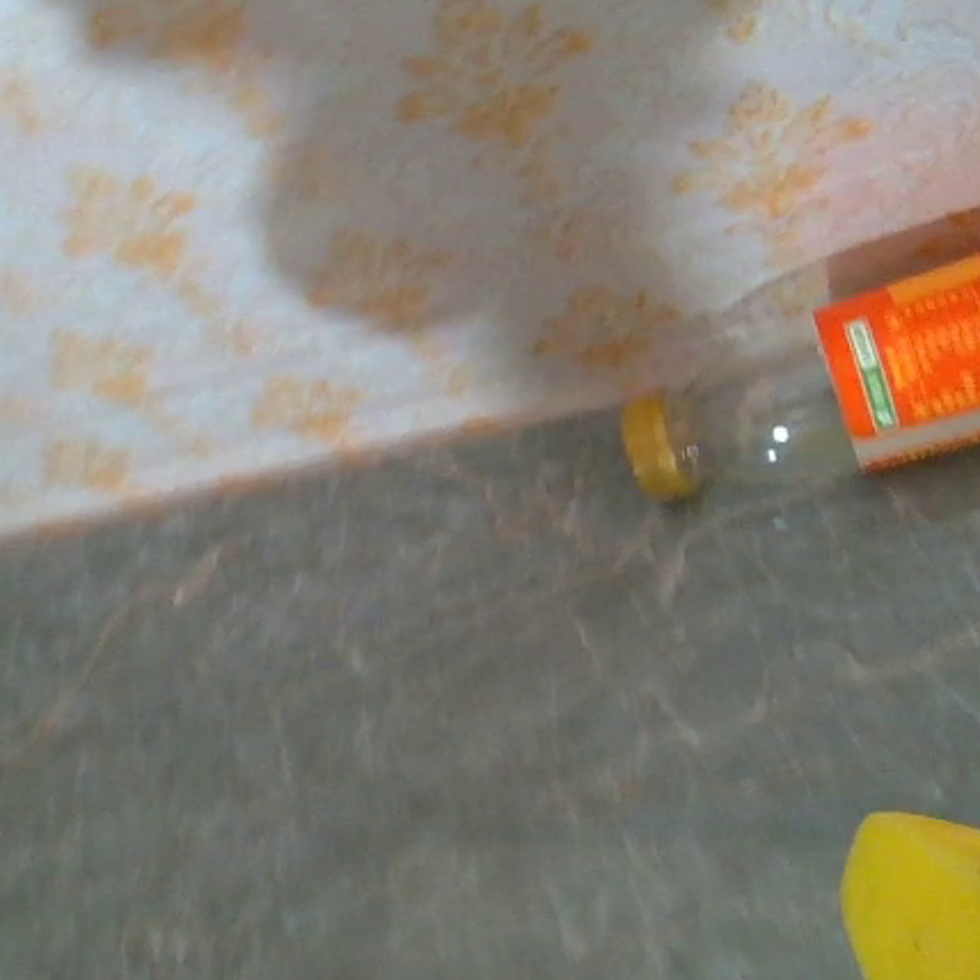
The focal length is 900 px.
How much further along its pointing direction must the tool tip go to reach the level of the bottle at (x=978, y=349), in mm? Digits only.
194
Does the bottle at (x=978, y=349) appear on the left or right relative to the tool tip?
right
